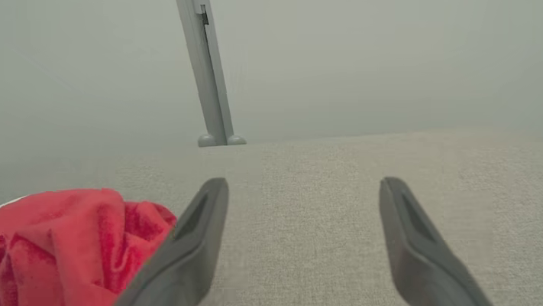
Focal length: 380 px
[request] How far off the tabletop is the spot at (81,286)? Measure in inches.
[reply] 3.4 inches
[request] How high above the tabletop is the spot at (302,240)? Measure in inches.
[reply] 0.0 inches
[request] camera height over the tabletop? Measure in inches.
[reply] 8.5 inches
